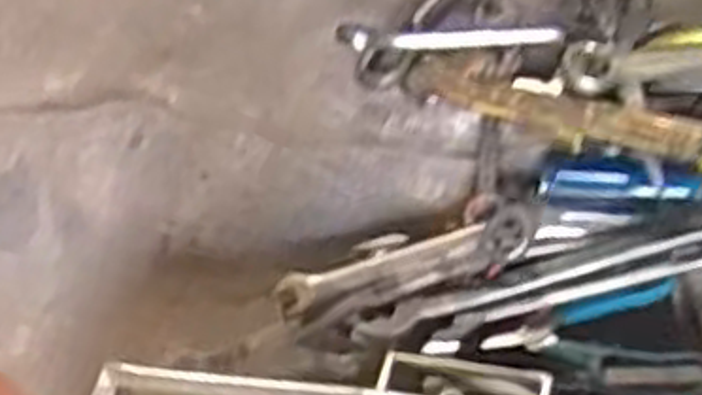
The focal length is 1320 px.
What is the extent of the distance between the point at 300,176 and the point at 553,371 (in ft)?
0.710

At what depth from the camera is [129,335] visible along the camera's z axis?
2.943 feet

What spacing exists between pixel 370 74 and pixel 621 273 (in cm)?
22.1

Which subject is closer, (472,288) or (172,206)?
(472,288)

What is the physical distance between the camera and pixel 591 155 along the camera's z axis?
85.6 centimetres

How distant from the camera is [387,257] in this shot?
0.839m

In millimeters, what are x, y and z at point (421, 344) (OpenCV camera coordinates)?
(44, 91, 817)

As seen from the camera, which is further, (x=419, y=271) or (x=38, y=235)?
(x=38, y=235)

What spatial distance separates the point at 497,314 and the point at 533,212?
0.223ft

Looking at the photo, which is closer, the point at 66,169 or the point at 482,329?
the point at 482,329

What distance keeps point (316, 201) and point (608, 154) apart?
0.196 meters

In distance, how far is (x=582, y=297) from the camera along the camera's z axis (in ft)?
2.675

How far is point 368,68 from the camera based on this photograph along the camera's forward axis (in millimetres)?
902

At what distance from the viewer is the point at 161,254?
0.902m

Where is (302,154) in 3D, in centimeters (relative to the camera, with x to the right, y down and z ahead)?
(-3.2, -2.9, 89.1)

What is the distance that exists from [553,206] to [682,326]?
120mm

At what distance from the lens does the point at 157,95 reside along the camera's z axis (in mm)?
924

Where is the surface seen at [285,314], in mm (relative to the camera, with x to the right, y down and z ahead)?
(-41, 75, 846)

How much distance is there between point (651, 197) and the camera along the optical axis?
2.781 ft

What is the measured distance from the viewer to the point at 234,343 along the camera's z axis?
85.3cm

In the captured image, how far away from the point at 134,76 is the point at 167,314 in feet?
0.558
